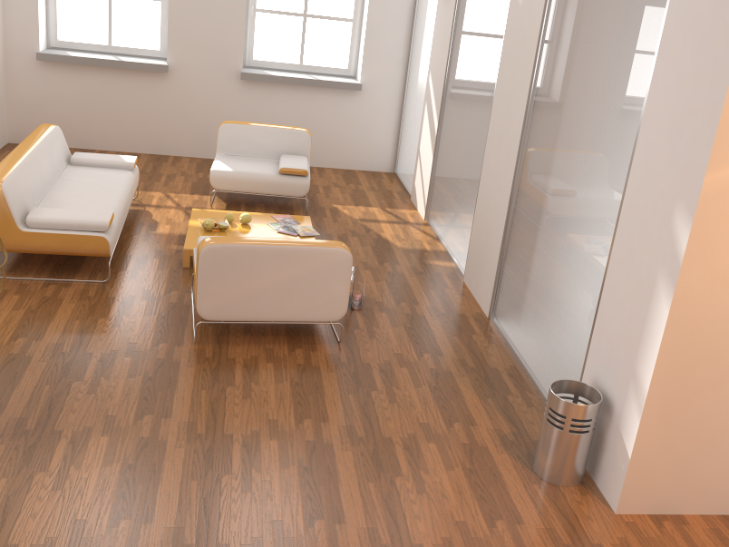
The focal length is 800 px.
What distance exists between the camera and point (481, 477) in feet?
12.7

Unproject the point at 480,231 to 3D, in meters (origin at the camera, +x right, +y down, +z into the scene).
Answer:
(0.86, -0.31, 5.99)

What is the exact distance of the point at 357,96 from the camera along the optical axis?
9040 millimetres

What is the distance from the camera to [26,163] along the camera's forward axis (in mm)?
5792

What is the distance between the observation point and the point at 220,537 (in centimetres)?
328

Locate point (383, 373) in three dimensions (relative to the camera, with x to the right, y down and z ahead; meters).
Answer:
(0.11, 0.59, 4.75)

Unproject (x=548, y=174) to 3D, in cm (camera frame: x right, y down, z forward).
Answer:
(110, -59, 479)

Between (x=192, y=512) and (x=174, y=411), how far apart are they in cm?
81

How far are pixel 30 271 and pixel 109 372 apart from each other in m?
1.57

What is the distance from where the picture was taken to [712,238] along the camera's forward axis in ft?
10.7

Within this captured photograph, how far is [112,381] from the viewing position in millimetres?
4324

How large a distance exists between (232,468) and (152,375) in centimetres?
97

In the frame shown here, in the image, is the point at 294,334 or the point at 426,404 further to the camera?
the point at 294,334

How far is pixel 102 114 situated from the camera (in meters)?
8.74

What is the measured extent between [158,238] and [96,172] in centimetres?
84

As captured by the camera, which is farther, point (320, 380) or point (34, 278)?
point (34, 278)

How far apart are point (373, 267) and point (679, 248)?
3.33m

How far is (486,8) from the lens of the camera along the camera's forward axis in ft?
20.3

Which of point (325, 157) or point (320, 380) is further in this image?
point (325, 157)

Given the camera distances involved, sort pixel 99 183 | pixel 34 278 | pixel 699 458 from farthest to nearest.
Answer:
1. pixel 99 183
2. pixel 34 278
3. pixel 699 458

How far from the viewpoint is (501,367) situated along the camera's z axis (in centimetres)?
499

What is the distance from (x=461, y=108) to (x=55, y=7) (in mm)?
4741

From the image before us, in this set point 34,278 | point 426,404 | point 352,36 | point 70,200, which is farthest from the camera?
point 352,36
